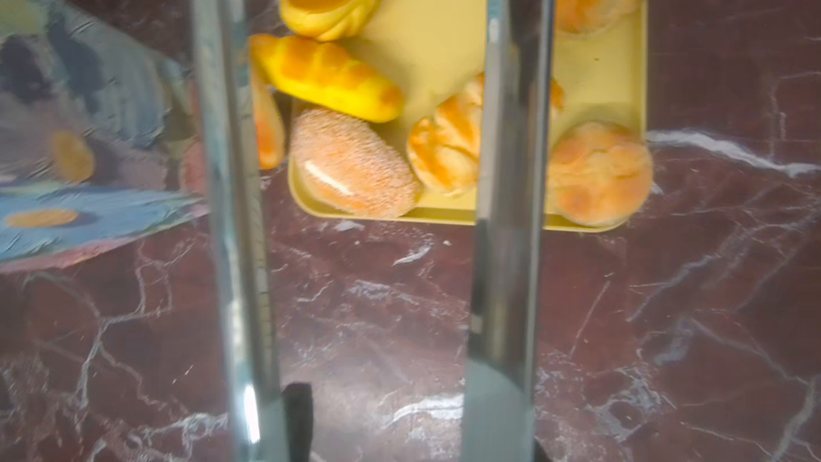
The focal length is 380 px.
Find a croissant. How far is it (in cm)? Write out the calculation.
Pixel: (309, 69)
Opposite edges: (316, 103), (335, 44)
Span in the image = sqrt((335 - 316)**2 + (103 - 44)**2) = 62 px
True span ~ 4.4 cm
Distance = focal length * true span / span in the image = 380 * 4.4 / 62 = 27.0 cm
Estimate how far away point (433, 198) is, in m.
0.308
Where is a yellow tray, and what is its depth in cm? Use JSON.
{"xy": [422, 38], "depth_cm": 31.9}
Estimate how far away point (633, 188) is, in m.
0.246
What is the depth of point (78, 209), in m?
0.244
